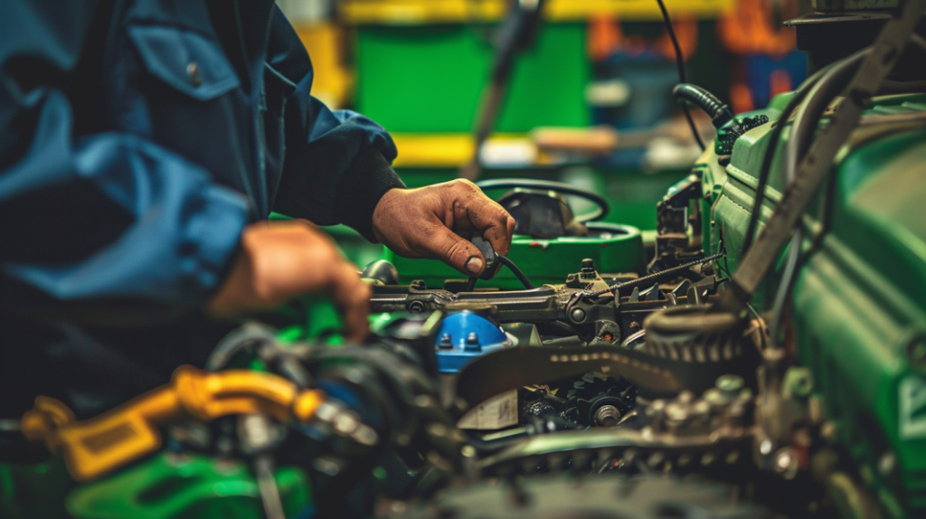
1. What does the blue component measure across in millimetres? Answer in a sentence.
The real width of the blue component is roughly 72 mm.
2. Work out how far the jacket cuff at x=214, y=237 is from the camera's viewpoint. Give it in millimetres. Answer in a sentence.
In this image, the depth of the jacket cuff at x=214, y=237 is roughly 936 mm.
3. Distance of the jacket cuff at x=214, y=237 relative to the yellow blurred object at x=157, y=410 in millimetres? Answer in a sentence.
The 3D distance between the yellow blurred object at x=157, y=410 and the jacket cuff at x=214, y=237 comes to 152 mm.
